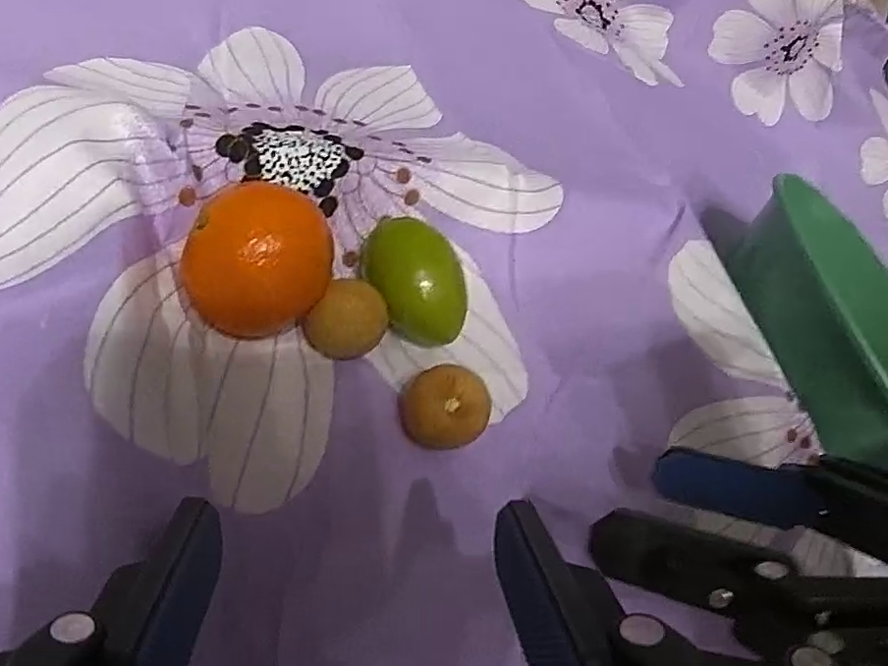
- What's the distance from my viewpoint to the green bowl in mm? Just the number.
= 203
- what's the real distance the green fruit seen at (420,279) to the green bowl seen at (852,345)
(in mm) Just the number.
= 200
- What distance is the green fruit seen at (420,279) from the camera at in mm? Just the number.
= 194
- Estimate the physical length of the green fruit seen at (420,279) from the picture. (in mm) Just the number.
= 46
